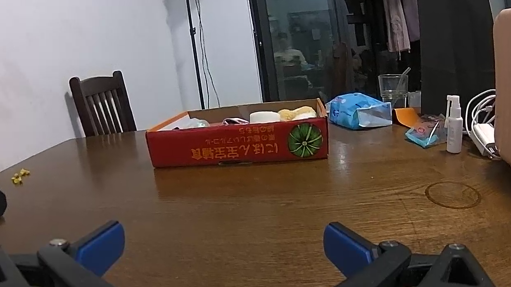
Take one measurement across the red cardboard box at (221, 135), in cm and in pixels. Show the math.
Actual span ≈ 32.0 cm
Opposite edges: (146, 141), (327, 128)
Span in the image = √((327 − 146)² + (141 − 128)²) = 181 px
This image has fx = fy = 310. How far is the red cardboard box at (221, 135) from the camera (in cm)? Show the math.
Depth = focal length × actual span / span in the image = 310 × 32.0 / 181 = 54.8 cm
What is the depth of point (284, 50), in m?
2.16
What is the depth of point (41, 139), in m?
0.95
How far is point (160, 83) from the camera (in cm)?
194.6
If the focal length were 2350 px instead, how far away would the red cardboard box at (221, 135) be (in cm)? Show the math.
Depth = focal length × actual span / span in the image = 2350 × 32.0 / 181 = 415.5 cm
